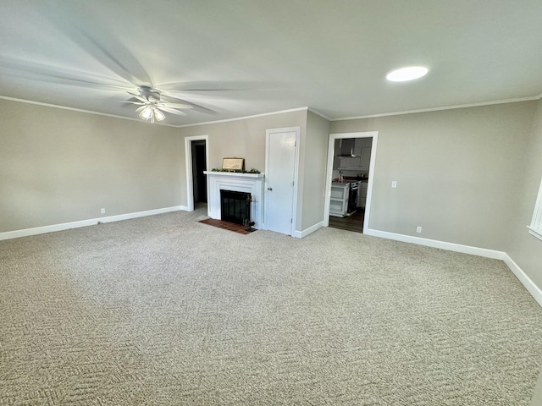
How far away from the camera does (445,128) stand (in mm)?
3424

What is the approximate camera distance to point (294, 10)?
134cm

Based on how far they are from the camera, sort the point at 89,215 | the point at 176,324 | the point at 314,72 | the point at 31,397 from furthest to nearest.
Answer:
the point at 89,215
the point at 314,72
the point at 176,324
the point at 31,397

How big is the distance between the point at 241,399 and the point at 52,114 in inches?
214

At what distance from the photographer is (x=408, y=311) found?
2.07 meters

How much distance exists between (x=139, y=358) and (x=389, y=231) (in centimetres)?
423

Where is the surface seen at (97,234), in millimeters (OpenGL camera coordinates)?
(-3271, -600, -3953)

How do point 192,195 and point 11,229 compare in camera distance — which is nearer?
point 11,229

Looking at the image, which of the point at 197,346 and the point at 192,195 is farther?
the point at 192,195

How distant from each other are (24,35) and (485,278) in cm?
541

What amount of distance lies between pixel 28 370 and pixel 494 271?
4926 mm

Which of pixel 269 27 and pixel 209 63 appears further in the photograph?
pixel 209 63

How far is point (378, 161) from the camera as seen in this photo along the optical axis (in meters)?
4.07

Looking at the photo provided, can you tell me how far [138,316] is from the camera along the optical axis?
75.3 inches

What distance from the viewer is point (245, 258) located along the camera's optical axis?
314 centimetres

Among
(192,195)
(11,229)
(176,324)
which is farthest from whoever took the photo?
(192,195)

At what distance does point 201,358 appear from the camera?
152cm

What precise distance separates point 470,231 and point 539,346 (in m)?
2.14

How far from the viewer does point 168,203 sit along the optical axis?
591cm

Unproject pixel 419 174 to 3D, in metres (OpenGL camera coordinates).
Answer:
(2.63, 0.50, -3.71)

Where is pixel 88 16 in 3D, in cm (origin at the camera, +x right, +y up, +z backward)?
(-127, 130, -146)

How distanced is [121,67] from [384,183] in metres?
4.33

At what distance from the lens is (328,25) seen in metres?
1.49
